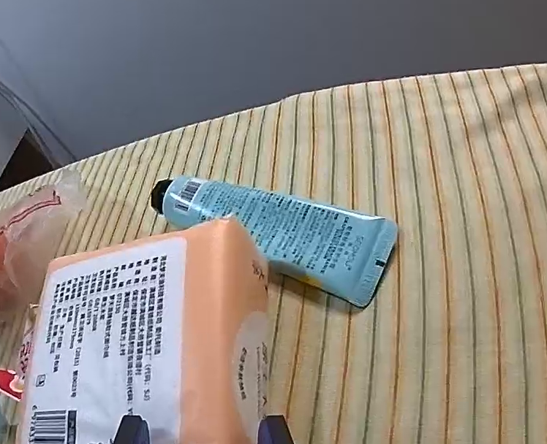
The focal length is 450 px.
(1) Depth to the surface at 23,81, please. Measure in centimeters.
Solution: 63.9 centimeters
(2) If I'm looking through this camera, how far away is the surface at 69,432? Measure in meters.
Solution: 0.108 meters
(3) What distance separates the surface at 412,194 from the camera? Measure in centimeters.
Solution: 17.1 centimeters
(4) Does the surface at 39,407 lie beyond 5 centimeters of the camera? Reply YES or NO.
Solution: YES
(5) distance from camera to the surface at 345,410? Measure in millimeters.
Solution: 131 millimeters
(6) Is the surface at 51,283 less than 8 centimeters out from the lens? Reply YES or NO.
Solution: NO
